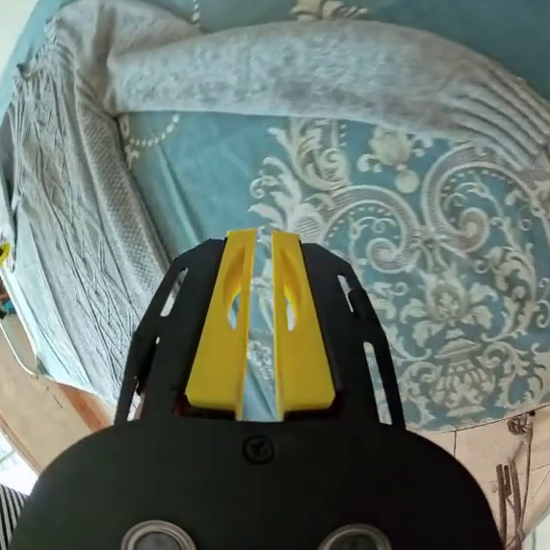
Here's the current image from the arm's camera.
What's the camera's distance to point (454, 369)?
about 21.5 centimetres
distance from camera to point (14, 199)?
about 43.5 centimetres
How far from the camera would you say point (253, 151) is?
about 21.2 centimetres
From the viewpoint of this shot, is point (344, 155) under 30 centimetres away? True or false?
true
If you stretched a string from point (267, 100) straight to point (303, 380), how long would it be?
about 19.4 centimetres
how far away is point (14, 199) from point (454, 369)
about 84.5 centimetres
